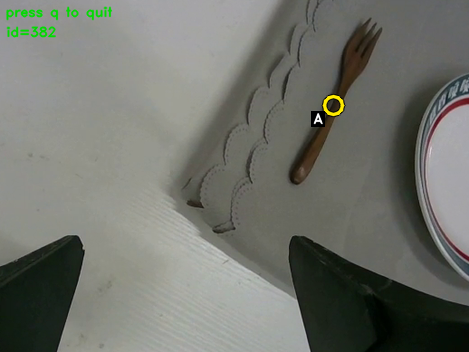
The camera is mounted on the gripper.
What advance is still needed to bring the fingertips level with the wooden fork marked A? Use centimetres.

15.8

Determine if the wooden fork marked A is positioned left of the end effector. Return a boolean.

false

